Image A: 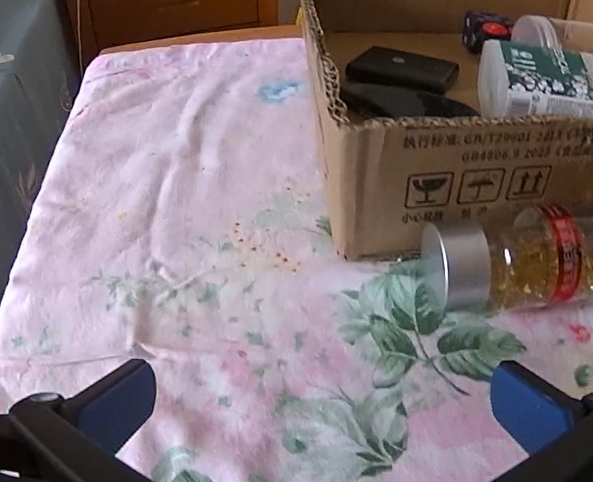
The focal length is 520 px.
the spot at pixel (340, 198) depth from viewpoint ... 21.7 cm
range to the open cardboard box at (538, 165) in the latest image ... 20.8 cm
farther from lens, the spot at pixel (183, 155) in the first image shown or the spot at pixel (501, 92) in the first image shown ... the spot at pixel (183, 155) in the first image shown
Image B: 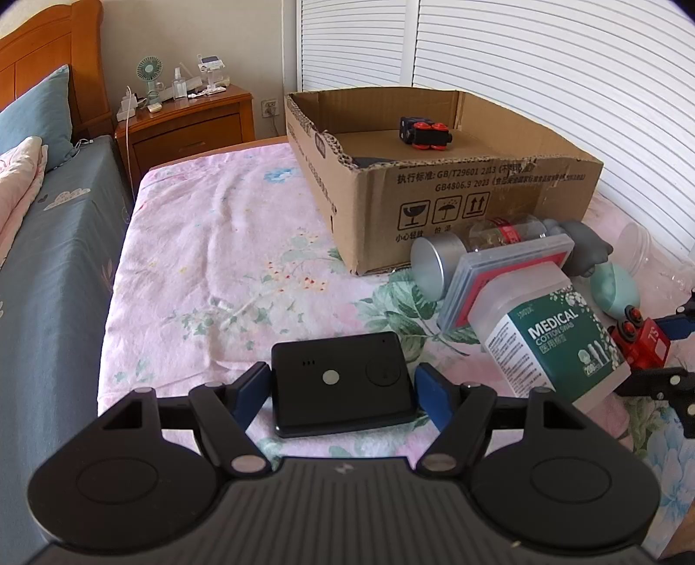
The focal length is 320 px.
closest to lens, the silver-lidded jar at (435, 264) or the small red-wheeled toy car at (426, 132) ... the silver-lidded jar
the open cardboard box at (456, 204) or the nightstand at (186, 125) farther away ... the nightstand
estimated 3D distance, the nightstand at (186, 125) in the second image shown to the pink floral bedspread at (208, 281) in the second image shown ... 93.4 cm
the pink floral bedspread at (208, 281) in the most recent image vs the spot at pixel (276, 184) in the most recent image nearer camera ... the pink floral bedspread at (208, 281) in the most recent image
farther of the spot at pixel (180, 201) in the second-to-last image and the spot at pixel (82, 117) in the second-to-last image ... the spot at pixel (82, 117) in the second-to-last image
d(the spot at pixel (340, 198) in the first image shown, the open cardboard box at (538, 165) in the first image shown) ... 8.9 cm
